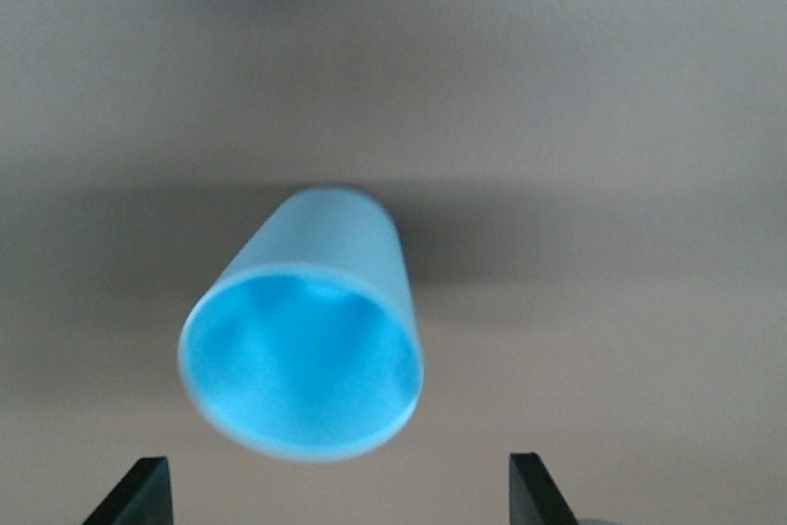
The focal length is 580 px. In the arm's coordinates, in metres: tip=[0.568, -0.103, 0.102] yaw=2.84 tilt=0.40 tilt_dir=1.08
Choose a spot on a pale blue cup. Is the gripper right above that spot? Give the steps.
Pale blue cup: pixel (302, 357)
Going straight down, the gripper lands at: (371, 268)
Gap right in the picture ≈ -0.024 m
Gap up in the picture ≈ -0.014 m
Picture right, in the arm's axes = (cos(yaw), sin(yaw)) = (cos(2.84), sin(2.84)) = (-0.955, 0.297)
Picture up, in the arm's axes = (-sin(yaw), cos(yaw)) = (-0.297, -0.955)
Move = gap right · picture right + gap up · picture up = -0.024 · (-0.955, 0.297) + (-0.014) · (-0.297, -0.955) = (0.027, 0.006) m
New position = tip + move = (0.568, -0.103) + (0.027, 0.006) = (0.595, -0.097) m
Length of the move = √(0.027² + 0.006²) = 0.028 m
Lined up (within 0.02 m)? 0.028 ≥ 0.02, so no
